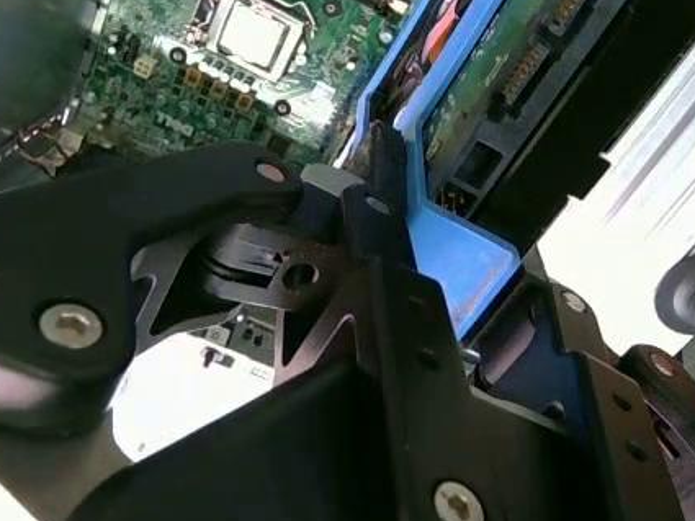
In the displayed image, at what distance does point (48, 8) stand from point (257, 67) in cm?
12.3

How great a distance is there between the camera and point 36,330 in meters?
0.067

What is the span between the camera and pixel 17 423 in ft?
0.221

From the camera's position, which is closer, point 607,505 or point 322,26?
point 607,505

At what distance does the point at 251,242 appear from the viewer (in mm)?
103

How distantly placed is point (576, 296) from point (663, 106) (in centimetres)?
37.5

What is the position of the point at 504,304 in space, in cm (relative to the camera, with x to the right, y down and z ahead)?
(3.2, 0.9, 13.2)

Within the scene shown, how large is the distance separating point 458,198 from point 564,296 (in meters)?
0.031

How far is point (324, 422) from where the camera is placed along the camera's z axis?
7.5 centimetres

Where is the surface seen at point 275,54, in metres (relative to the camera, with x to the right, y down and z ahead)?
(-0.046, -0.132, 0.415)

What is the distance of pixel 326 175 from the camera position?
0.125 meters

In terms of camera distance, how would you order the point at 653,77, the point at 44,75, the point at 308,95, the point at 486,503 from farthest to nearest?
the point at 308,95, the point at 44,75, the point at 653,77, the point at 486,503

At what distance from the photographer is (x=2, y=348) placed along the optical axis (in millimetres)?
64

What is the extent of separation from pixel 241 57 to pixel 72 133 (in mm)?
125

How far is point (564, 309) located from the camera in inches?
4.65

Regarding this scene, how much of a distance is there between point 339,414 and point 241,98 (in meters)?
0.383

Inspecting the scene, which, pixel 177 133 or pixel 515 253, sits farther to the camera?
pixel 177 133

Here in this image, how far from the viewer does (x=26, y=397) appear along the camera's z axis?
0.215ft

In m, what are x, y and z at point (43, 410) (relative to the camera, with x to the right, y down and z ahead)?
(-0.030, 0.015, 0.066)

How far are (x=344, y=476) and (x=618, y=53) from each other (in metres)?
0.096

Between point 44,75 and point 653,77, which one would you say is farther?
point 44,75

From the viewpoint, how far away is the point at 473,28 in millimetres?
146

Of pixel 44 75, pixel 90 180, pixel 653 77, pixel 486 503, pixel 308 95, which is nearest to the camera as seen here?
pixel 486 503
